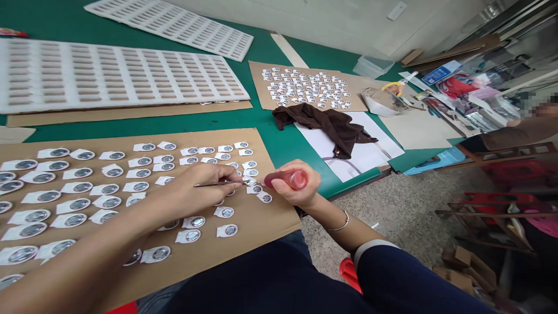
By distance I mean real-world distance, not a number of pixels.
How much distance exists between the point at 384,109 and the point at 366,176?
15.83 inches

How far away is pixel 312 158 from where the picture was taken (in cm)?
35.7

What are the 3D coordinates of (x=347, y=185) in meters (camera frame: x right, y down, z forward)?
(0.162, 0.103, 0.347)

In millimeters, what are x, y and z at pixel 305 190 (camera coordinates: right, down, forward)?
(31, 71, 204)

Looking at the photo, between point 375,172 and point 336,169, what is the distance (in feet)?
0.458

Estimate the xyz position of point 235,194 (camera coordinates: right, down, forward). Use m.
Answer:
(-0.092, 0.098, 0.253)

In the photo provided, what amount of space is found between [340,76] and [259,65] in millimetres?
354

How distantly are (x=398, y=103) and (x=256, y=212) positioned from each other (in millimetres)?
828

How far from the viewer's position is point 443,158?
146.4 cm

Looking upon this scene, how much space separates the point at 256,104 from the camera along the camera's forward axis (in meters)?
0.406

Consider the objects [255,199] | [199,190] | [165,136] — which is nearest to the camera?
[199,190]

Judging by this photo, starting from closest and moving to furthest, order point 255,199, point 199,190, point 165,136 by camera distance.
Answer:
point 199,190, point 255,199, point 165,136

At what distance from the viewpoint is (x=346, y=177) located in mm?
356

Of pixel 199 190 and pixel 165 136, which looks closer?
pixel 199 190

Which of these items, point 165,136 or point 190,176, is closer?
point 190,176

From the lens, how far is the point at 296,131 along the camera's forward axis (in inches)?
15.67

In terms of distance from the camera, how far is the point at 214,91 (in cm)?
36.4

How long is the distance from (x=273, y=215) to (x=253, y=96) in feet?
1.411

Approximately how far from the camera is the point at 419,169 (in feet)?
5.561

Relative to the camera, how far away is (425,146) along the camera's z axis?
0.579 metres

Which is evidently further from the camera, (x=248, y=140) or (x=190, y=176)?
(x=248, y=140)

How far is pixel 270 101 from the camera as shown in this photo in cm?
42.5

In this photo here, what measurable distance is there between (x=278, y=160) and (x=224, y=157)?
11.9 cm
